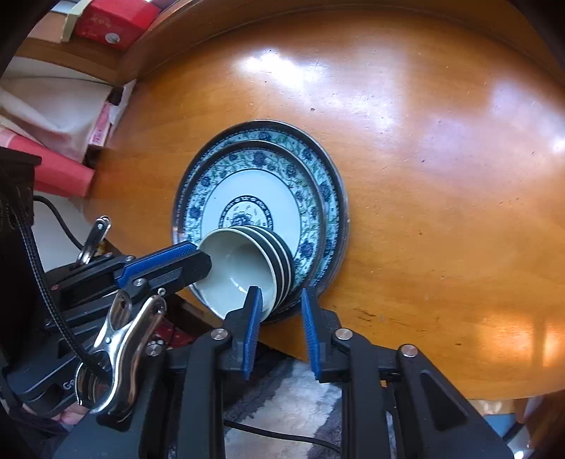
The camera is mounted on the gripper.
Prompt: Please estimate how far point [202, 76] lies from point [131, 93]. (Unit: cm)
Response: 34.8 cm

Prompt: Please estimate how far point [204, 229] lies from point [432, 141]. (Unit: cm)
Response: 22.0 cm

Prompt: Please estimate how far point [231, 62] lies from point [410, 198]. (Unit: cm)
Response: 28.3 cm

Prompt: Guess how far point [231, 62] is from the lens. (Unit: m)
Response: 0.225 m

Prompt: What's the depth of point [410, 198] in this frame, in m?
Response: 0.143 m

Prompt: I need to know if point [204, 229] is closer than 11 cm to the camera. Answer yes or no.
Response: no

